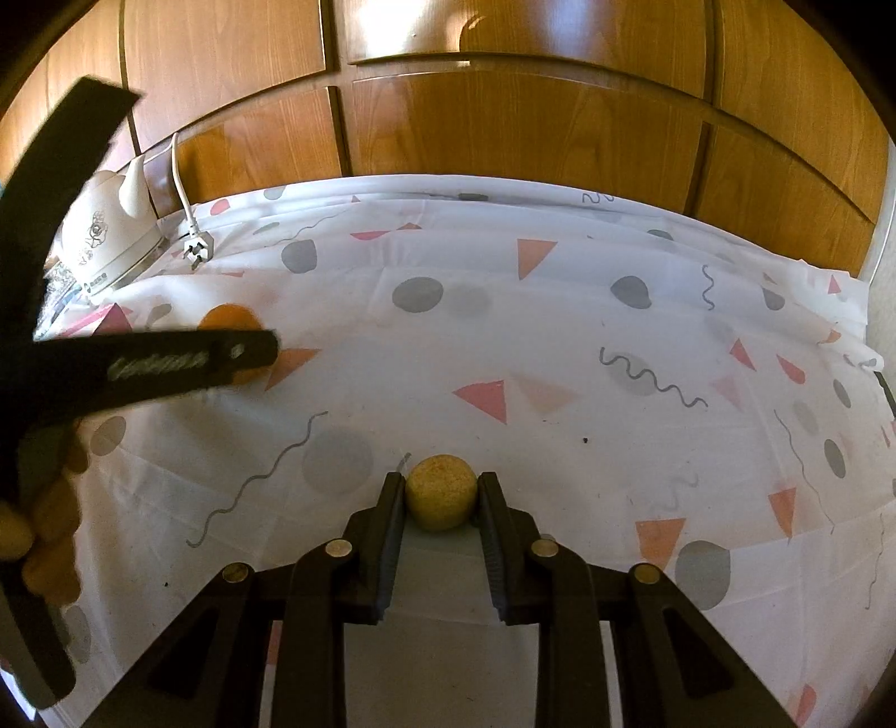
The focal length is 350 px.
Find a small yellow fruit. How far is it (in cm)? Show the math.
Location: (440, 491)
Edge pixels: (405, 492), (476, 492)
Span in the image = 476 − 405 = 71 px
Physical span ≈ 2.3 cm
Distance = focal length × physical span / span in the image = 350 × 2.3 / 71 = 11.3 cm
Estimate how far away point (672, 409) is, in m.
0.142
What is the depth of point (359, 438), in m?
0.141
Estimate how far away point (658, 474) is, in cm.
12.1
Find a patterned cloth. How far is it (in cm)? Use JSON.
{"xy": [667, 387], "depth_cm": 15.1}
